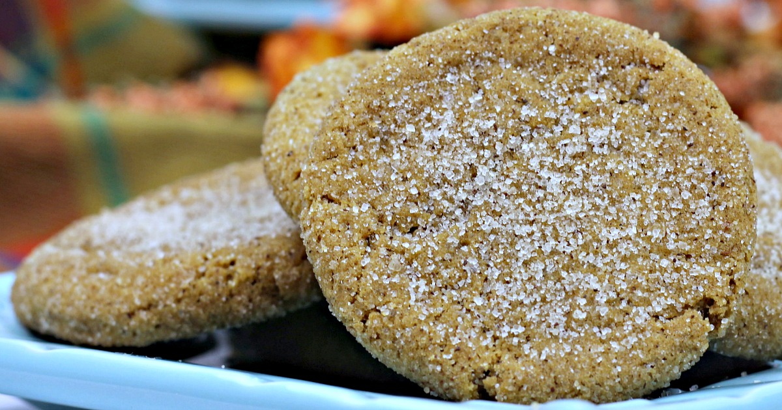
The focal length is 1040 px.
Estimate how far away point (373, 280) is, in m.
0.166
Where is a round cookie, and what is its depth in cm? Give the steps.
Pixel: (532, 208)
Endpoints: (304, 199), (754, 218)
Size in pixels = √((754 − 304)² + (218 − 199)²) = 450 px
Actual size ≈ 7.3 cm
Distance = focal length × actual size / size in pixels = 1040 × 7.3 / 450 = 16.9 cm
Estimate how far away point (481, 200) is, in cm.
16.9
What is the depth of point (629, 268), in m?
0.167
